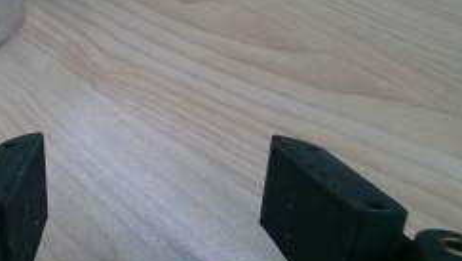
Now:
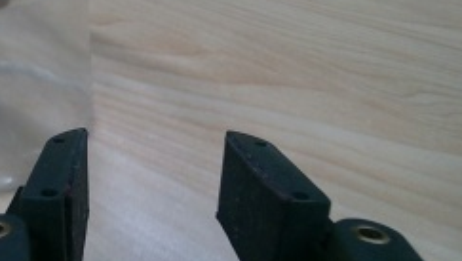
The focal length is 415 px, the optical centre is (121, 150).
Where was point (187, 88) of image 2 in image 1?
[286, 91]
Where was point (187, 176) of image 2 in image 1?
hidden
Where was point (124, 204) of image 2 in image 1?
[213, 227]
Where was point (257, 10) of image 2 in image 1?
[367, 5]
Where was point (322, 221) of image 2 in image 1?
on the gripper
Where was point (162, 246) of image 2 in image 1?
out of view
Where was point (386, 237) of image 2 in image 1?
on the gripper
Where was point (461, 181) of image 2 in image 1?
out of view
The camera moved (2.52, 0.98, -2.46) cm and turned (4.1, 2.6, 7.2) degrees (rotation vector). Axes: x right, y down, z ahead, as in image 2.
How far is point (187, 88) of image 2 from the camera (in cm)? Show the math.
In image 1: (286, 91)
Lens distortion: small
Corrected for the turn = (286, 91) rotated by (-4.1, -2.6, -7.2) degrees = (257, 103)
Shift in x = 257 − 187 = 70 px
Pixels from centre = 257 − 121 = 136 px
Depth = (focal length × move right − pixels from centre × move ahead) / shift = (415 × 2.52 − 136 × (-2.46)) / 70 = (1045.8 − (-334.56)) / 70 = 1380.36 / 70 = 19.7 cm
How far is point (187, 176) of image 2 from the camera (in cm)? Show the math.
In image 1: hidden, so can't triangulate
Depth by eye ≈ 16.2 cm
